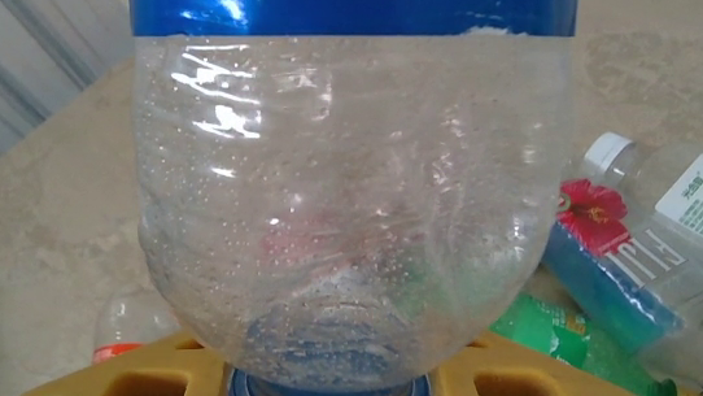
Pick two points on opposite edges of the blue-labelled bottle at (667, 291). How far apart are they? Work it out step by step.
Physical size ≈ 5.9 cm
Edge pixels: (620, 344), (696, 259)
Size in the image = √((696 - 620)² + (344 - 259)²) = 114 px
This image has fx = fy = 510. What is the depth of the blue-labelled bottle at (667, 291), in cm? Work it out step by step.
Distance = focal length × physical size / size in the image = 510 × 5.9 / 114 = 26.4 cm
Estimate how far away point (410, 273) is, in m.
0.063
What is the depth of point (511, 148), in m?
0.066
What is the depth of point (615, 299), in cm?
26.7
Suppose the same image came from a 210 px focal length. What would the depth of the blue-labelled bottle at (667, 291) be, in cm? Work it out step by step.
Distance = focal length × physical size / size in the image = 210 × 5.9 / 114 = 10.9 cm
